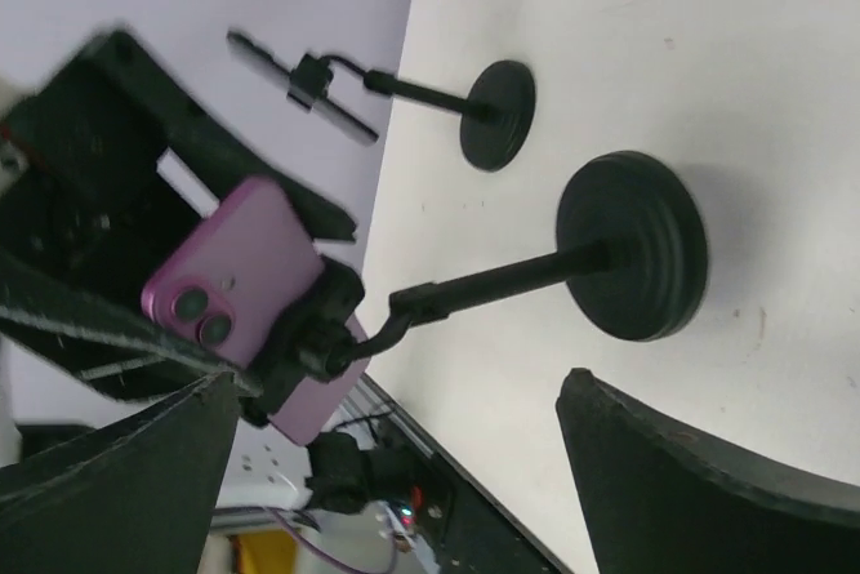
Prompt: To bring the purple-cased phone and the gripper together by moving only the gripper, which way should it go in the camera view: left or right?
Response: left

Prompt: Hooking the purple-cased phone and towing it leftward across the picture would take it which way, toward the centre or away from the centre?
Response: away from the centre

